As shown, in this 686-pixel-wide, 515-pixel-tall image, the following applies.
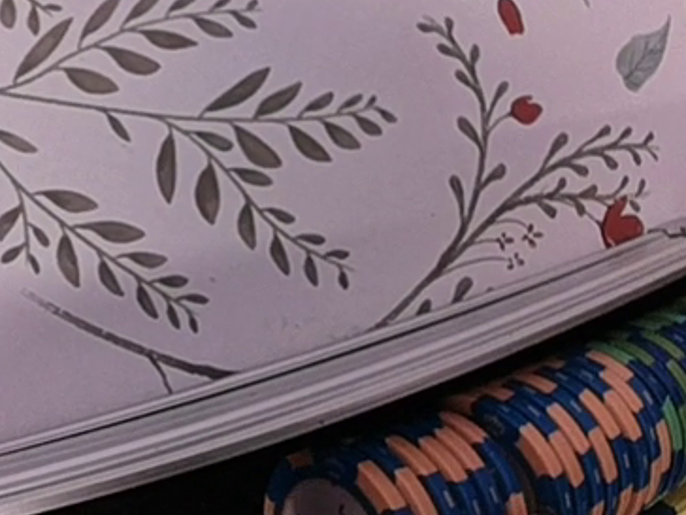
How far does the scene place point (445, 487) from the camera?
94 millimetres

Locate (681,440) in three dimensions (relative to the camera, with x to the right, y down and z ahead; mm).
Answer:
(64, 36, 108)

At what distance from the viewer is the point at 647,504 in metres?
0.109

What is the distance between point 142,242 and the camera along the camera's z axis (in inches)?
4.54

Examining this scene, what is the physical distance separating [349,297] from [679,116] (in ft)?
0.363

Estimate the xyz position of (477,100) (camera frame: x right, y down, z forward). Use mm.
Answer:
(30, -35, 139)

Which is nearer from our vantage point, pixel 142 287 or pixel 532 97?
pixel 142 287

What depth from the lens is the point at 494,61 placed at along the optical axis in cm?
14.0

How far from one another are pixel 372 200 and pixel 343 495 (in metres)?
0.061

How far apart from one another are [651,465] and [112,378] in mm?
101

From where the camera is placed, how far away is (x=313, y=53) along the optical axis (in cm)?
12.5

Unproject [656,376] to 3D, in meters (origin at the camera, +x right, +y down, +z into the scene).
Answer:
(0.059, 0.023, 0.111)

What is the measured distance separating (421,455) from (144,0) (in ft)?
0.315

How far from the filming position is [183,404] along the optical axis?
0.113 metres

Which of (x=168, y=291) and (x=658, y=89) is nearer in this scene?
(x=168, y=291)

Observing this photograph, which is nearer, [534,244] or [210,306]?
[210,306]

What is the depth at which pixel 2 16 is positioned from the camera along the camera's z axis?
0.341 feet

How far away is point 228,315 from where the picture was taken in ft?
0.399

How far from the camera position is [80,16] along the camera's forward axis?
10.9 cm

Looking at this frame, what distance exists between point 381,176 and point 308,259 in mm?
23

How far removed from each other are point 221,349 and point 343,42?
67 mm
